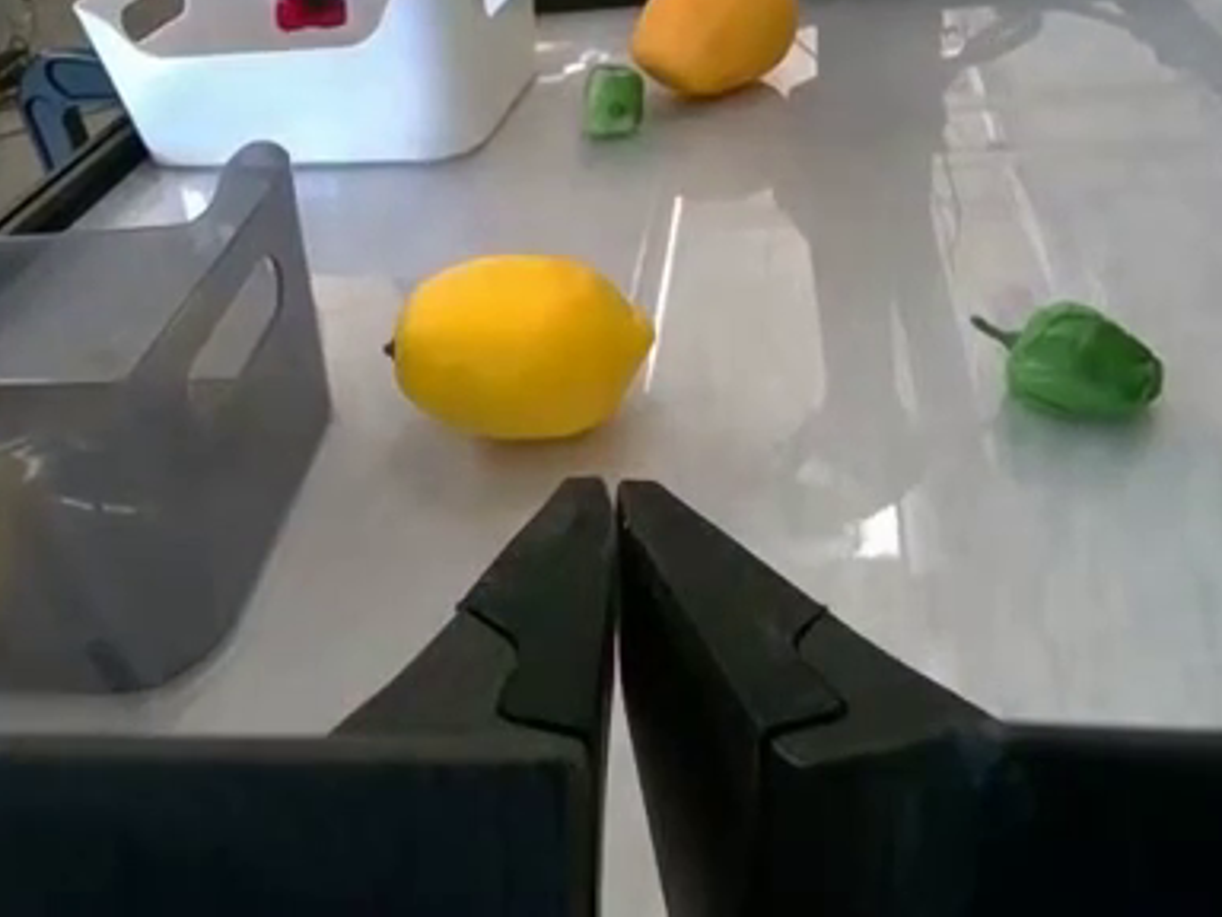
farther from lens, the grey basket or the lemon near x=523, y=342 - the lemon
the lemon near x=523, y=342 aperture needed - 1.9 in
max dimension of the lemon near x=523, y=342 - 2.8 in
estimated 3D distance, the lemon near x=523, y=342 to the pepper near x=1080, y=364 - 5.5 in
viewer distance to the pepper near x=1080, y=364 - 10.1 in
